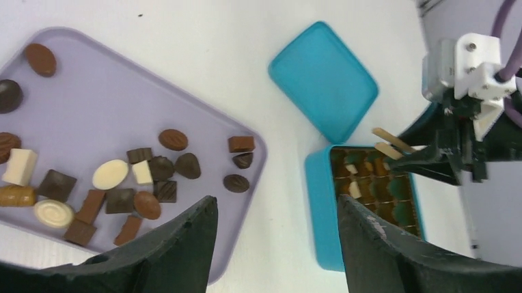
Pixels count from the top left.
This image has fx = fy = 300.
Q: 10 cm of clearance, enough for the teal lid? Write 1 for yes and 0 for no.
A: 0
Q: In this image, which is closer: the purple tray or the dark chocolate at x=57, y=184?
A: the dark chocolate
